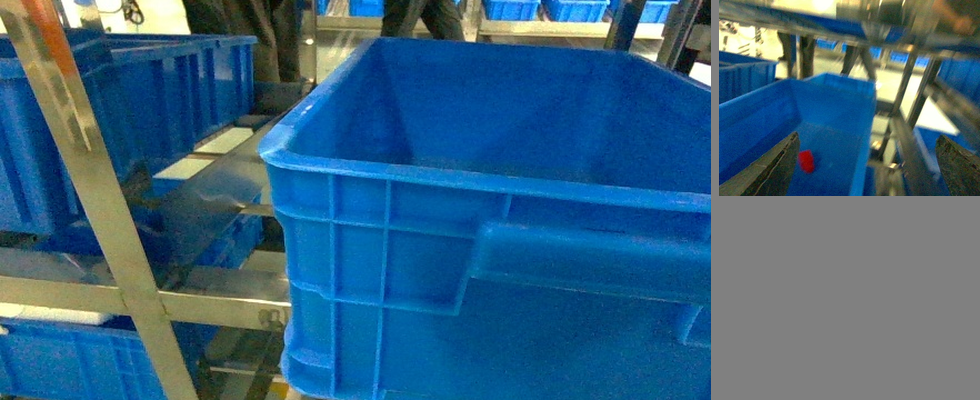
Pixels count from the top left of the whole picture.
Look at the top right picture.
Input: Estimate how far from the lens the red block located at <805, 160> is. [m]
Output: 0.427 m.
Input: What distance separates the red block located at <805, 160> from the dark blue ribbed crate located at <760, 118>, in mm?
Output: 183 mm.
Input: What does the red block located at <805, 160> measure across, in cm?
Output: 4.2 cm.
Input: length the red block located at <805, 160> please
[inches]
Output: 2.3 in.
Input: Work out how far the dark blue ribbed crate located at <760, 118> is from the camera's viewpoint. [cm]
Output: 46.9 cm.
